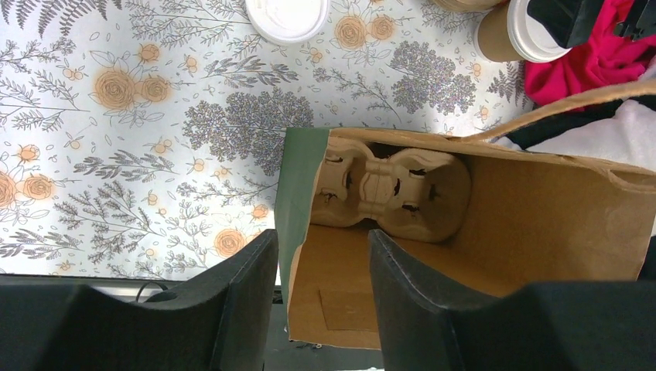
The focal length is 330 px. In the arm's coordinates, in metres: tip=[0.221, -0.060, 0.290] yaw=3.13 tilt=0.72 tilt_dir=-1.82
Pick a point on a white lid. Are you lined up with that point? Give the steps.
White lid: at (288, 21)
Spot straight below the gripper: (281, 165)
Offset right in the picture ≈ 0.009 m
Offset up in the picture ≈ 0.163 m
Picture right, in the arm's axes = (cos(yaw), sin(yaw)) = (cos(3.13), sin(3.13)) = (-1.000, 0.012)
Picture up, in the arm's axes = (-sin(yaw), cos(yaw)) = (-0.012, -1.000)
Move = offset right * picture right + offset up * picture up = 0.009 * (-1.000, 0.012) + 0.163 * (-0.012, -1.000) = (-0.011, -0.163) m
New position = tip + move = (0.221, -0.060) + (-0.011, -0.163) = (0.210, -0.223) m
Distance to move = sqrt((-0.011)^2 + (-0.163)^2) = 0.163 m
Lined up (within 0.02 m)? 0.163 >= 0.02, so no
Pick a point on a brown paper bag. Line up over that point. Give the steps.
Brown paper bag: at (561, 209)
Spot straight below the gripper: (281, 165)
Offset right in the picture ≈ 0.206 m
Offset up in the picture ≈ -0.017 m
Picture right, in the arm's axes = (cos(yaw), sin(yaw)) = (cos(3.13), sin(3.13)) = (-1.000, 0.012)
Picture up, in the arm's axes = (-sin(yaw), cos(yaw)) = (-0.012, -1.000)
Move = offset right * picture right + offset up * picture up = 0.206 * (-1.000, 0.012) + (-0.017) * (-0.012, -1.000) = (-0.206, 0.019) m
New position = tip + move = (0.221, -0.060) + (-0.206, 0.019) = (0.015, -0.041) m
Distance to move = sqrt((-0.206)^2 + 0.019^2) = 0.207 m
Lined up already (within 0.02 m)? 0.207 >= 0.02, so no
